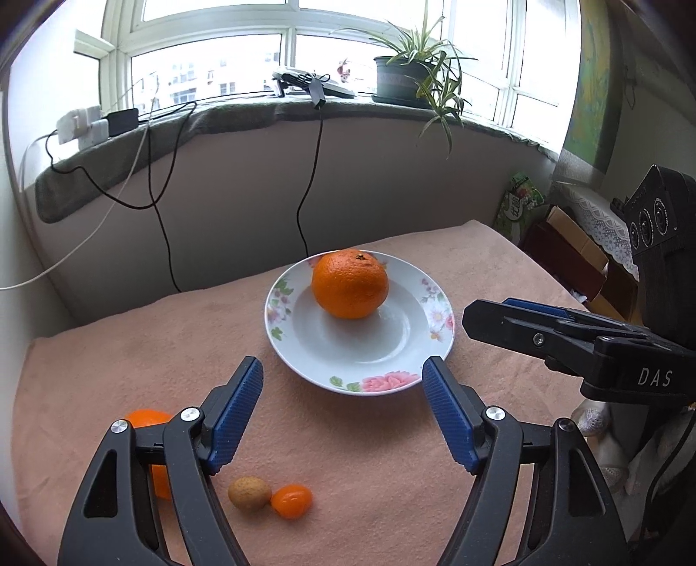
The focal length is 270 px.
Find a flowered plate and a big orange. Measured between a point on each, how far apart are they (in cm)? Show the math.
Flowered plate: pixel (304, 370), depth ≈ 19.8 cm
Big orange: pixel (350, 283), depth ≈ 23.9 cm
Difference across the image ≈ 7.7 cm
Depth difference = 23.9 - 19.8 = 4.1 cm
Straight-line distance = sqrt(difference across the image^2 + depth difference^2) = sqrt(7.7^2 + 4.1^2) = 8.7 cm
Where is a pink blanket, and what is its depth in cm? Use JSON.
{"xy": [369, 479], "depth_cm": 16.0}
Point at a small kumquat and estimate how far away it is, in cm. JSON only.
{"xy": [291, 502], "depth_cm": 13.0}
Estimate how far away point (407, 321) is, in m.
0.271
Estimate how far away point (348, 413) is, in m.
0.203
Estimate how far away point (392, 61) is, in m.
0.380
